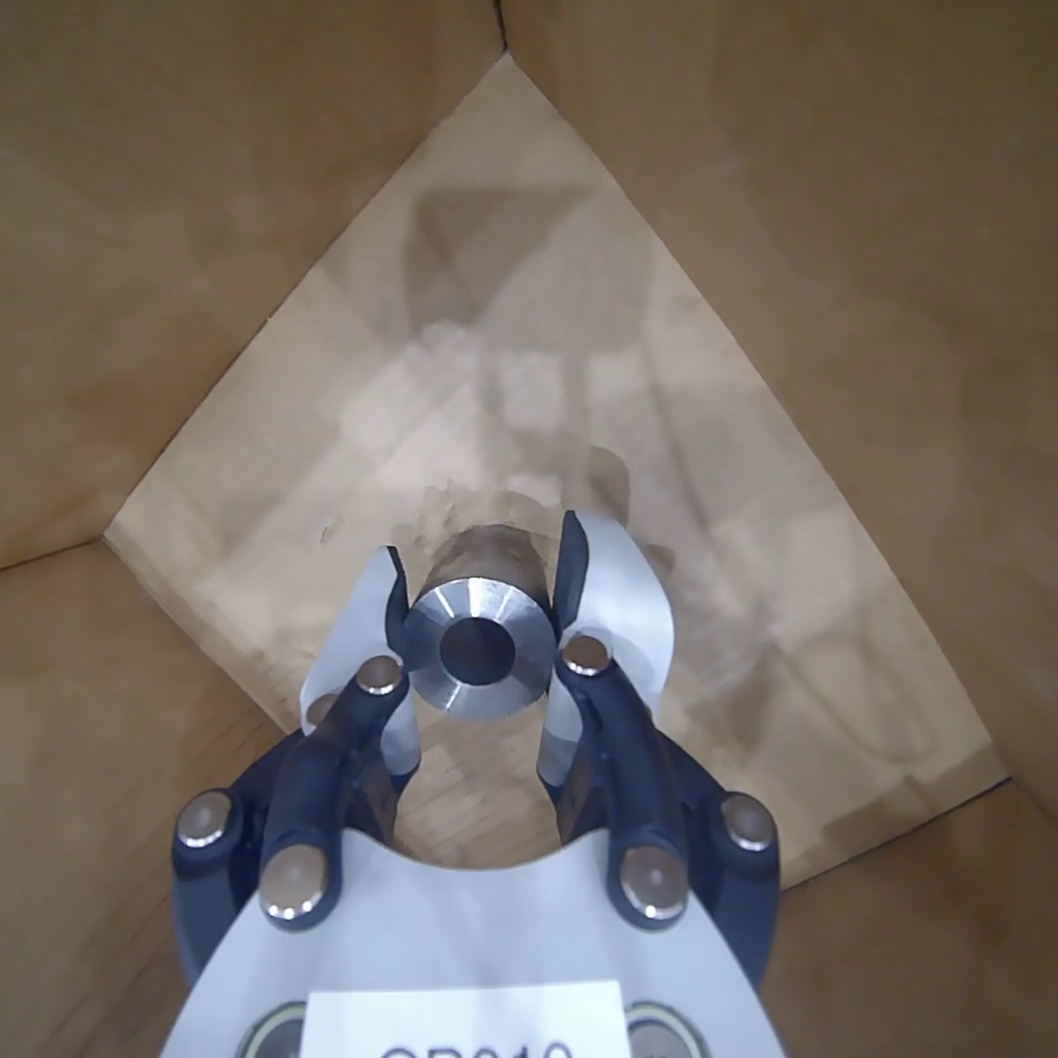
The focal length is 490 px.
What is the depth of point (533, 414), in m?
0.15
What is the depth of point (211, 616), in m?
0.20
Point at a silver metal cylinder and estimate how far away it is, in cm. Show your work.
Location: (478, 626)
Edge pixels: (406, 622), (551, 622)
Apparent span = 551 - 406 = 145 px
Real span ≈ 3.3 cm
Distance = focal length · real span / apparent span = 490 · 3.3 / 145 = 11.2 cm
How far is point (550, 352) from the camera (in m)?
0.15
